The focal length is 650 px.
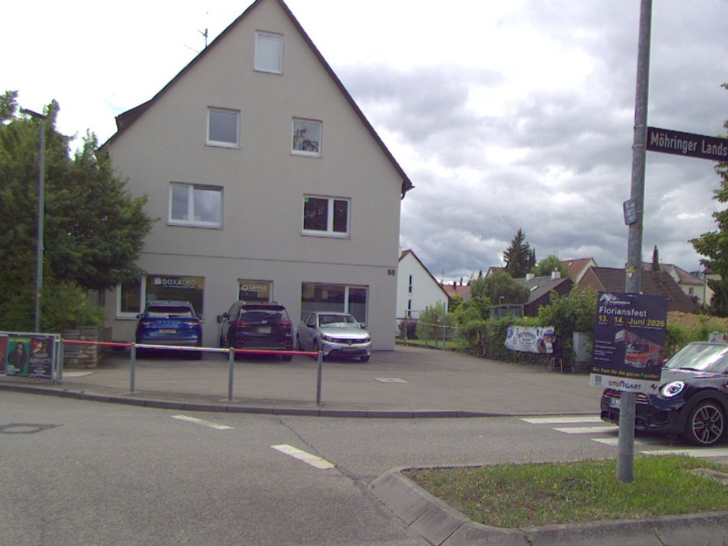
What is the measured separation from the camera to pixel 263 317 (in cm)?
1834

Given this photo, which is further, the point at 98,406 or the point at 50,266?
the point at 50,266

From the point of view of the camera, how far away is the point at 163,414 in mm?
10071

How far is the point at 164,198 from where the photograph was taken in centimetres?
2297

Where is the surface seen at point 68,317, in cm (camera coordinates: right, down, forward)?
(-744, 110, 1645)

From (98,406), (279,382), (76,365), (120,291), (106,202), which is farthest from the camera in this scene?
(120,291)

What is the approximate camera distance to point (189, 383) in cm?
1260

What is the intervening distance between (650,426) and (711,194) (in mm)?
8563

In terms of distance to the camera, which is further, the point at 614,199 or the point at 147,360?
the point at 147,360

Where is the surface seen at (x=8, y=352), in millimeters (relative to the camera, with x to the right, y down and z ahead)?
(-7334, 1586, 13453)

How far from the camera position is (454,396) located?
12392 mm

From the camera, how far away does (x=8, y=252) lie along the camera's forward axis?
16806mm

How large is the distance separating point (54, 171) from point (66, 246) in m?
2.69

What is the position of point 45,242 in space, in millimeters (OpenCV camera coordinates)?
(-8295, -726, 17209)

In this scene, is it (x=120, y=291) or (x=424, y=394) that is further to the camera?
(x=120, y=291)

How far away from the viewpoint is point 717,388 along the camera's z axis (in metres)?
8.91

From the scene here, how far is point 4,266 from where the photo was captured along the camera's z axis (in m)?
16.8

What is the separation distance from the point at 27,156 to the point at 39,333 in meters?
6.41

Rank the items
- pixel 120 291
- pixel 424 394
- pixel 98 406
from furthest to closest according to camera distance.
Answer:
pixel 120 291 > pixel 424 394 > pixel 98 406

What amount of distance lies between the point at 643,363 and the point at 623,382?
0.24 meters

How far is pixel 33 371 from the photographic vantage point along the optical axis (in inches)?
521

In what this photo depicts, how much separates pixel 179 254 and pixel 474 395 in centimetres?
1373

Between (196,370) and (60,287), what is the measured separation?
14.4 ft
